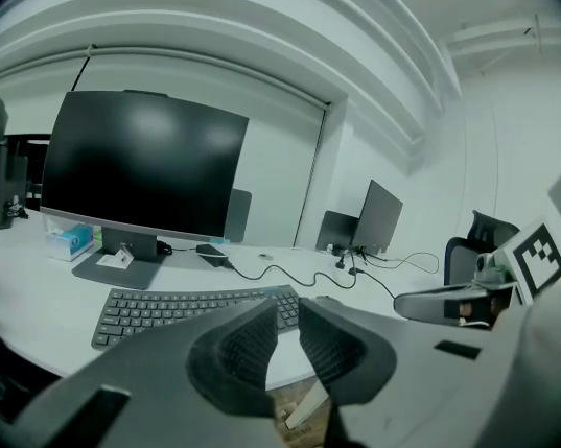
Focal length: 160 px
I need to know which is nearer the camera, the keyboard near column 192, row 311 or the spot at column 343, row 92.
The keyboard near column 192, row 311.
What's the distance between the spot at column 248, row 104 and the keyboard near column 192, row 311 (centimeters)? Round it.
105 centimeters.
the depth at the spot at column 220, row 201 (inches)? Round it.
14 inches.
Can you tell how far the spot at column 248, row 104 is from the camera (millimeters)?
810 millimeters.
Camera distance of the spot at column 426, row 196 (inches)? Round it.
43 inches.
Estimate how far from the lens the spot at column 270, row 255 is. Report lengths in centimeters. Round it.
70 centimeters.
